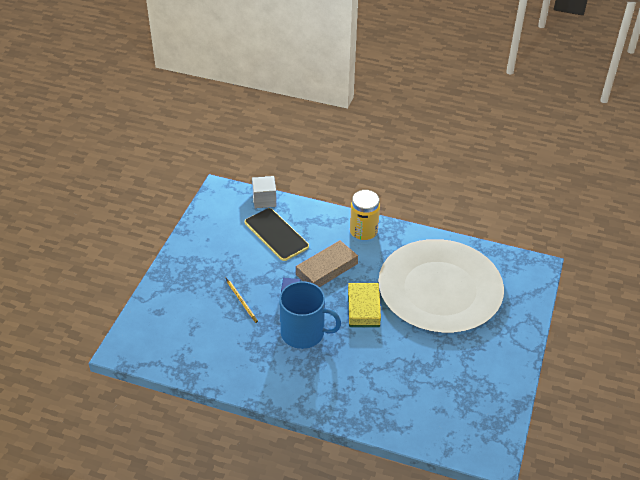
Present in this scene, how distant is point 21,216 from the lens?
10.057 feet

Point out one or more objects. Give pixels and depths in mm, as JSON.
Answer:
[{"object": "box", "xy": [327, 264], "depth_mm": 1996}, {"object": "jar", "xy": [364, 215], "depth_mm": 2028}]

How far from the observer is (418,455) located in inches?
67.00

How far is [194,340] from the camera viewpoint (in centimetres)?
188.3

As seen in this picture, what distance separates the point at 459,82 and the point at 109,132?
1349 mm

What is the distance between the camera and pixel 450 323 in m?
1.907

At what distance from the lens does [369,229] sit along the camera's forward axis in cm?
206.0

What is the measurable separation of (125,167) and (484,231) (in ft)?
4.117

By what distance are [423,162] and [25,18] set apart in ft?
6.038

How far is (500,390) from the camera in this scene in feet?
5.924

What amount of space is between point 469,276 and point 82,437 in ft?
3.786

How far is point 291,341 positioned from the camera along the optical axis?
6.113 ft

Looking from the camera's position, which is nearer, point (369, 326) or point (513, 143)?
point (369, 326)

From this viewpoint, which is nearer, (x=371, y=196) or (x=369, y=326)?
(x=369, y=326)

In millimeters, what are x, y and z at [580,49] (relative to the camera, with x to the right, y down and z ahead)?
(1062, -777, 3788)

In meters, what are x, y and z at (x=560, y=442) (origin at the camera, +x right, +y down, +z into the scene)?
(0.643, 0.541, 2.482)

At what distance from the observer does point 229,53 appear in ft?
11.453
